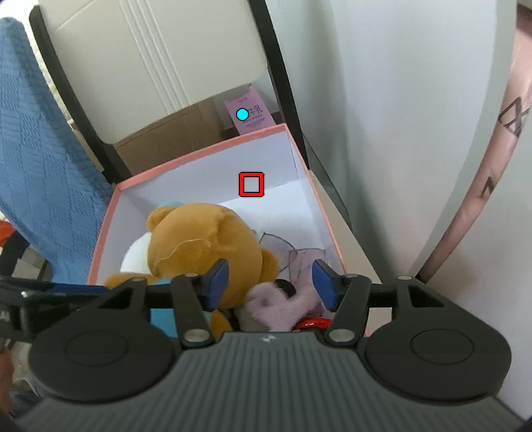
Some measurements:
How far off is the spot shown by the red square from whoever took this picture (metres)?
0.389m.

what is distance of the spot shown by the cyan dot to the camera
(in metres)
0.932m.

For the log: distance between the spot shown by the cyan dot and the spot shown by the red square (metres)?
0.636m.

